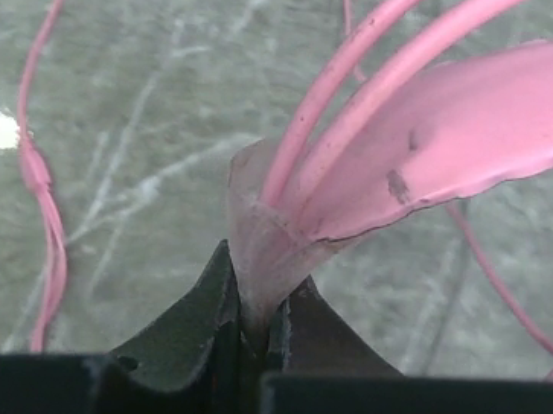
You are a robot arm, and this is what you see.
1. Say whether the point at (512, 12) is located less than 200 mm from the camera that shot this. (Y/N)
N
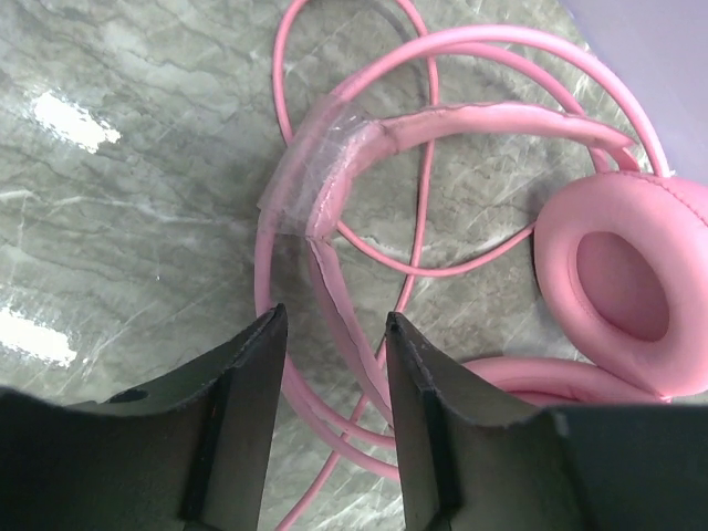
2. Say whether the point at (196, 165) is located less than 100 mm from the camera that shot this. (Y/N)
N
